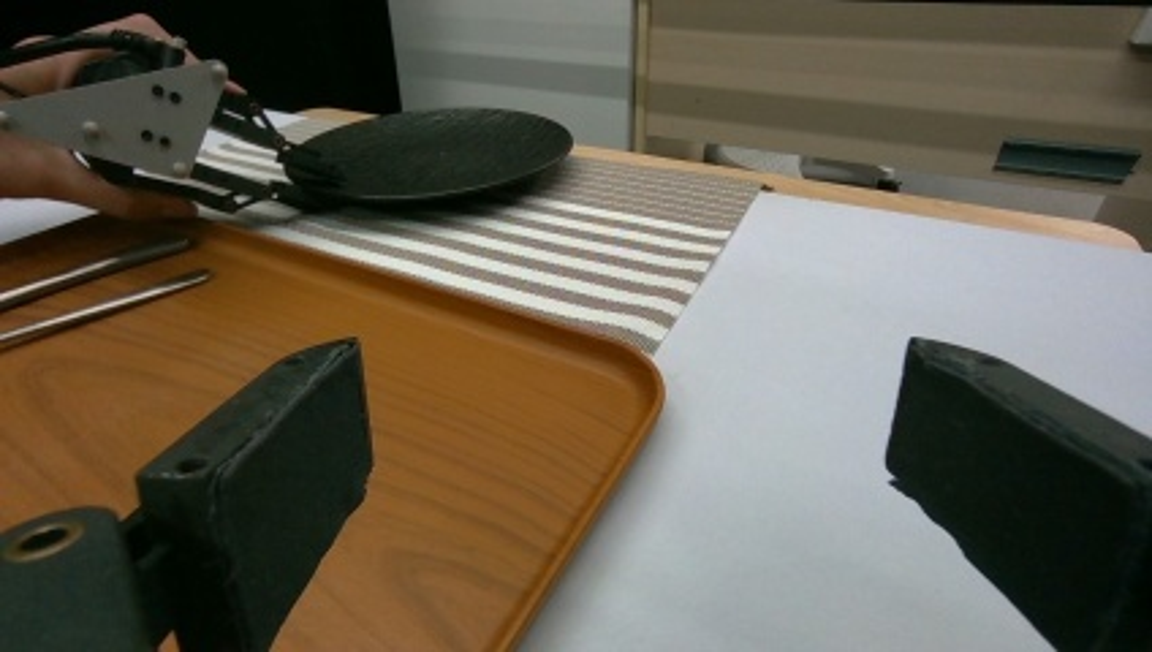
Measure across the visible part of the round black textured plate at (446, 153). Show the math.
Actual span ≈ 19.7 cm
Edge pixels: (286, 168), (573, 142)
Apparent span = √((573 - 286)² + (168 - 142)²) = 288 px
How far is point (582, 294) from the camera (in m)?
0.30
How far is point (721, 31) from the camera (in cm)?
133.2
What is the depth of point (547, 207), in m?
0.39
